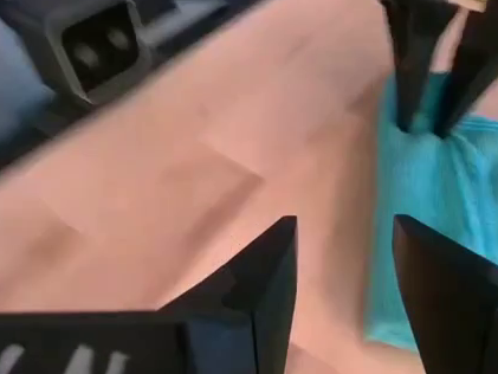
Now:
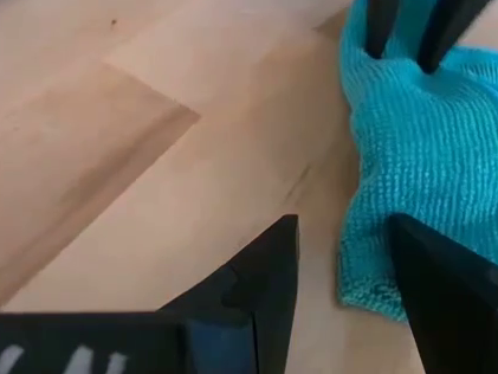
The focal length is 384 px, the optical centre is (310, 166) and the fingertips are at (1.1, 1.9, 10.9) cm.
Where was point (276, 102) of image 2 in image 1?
[320, 168]
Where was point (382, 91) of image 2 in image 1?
[401, 155]
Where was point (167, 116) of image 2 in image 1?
[242, 182]
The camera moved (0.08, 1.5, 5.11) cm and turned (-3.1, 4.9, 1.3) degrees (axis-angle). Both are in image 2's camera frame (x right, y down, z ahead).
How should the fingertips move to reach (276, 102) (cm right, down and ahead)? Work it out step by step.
Match in image 1: (320, 168)
Lens distortion: small
With the camera's turn undone = (320, 168) rotated by (3.1, -4.9, -1.3) degrees = (287, 147)
Disparity in y = 147 - 102 = 45 px
Pixels from centre = 147 - 166 = -19 px
Depth = (focal length * move down - pixels from centre * move ahead) / disparity = (384 * 1.5 - (-19) * 5.11) / 45 = (576 - (-97.09)) / 45 = 673.09 / 45 = 15.0 cm
Right of the camera = (x - centre x) * depth / focal length = (276 - 310) * 15.0 / 384 = -1.3 cm
Down from the camera = (y - centre y) * depth / focal length = (102 - 166) * 15.0 / 384 = -2.5 cm
From the fingertips = (right, down, depth) - fingertips = (-1.3, -2.5, 15.0) - (1.1, 1.9, 10.9) = (-2.4, -4.4, 4.1) cm
Between the fingers? no
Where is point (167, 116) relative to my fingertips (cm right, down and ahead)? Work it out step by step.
Match in image 1: (242, 182)
Lens distortion: small
With the camera's turn undone = (242, 182) rotated by (3.1, -4.9, -1.3) degrees = (208, 163)
Disparity in y = 163 - 116 = 47 px
Pixels from centre = 163 - 166 = -3 px
Depth = (focal length * move down - pixels from centre * move ahead) / disparity = (384 * 1.5 - (-3) * 5.11) / 47 = (576 - (-15.33)) / 47 = 591.33 / 47 = 12.6 cm
Right of the camera = (x - centre x) * depth / focal length = (167 - 310) * 12.6 / 384 = -4.7 cm
Down from the camera = (y - centre y) * depth / focal length = (116 - 166) * 12.6 / 384 = -1.6 cm
From the fingertips = (right, down, depth) - fingertips = (-4.7, -1.6, 12.6) - (1.1, 1.9, 10.9) = (-5.8, -3.5, 1.7) cm
Between the fingers? no
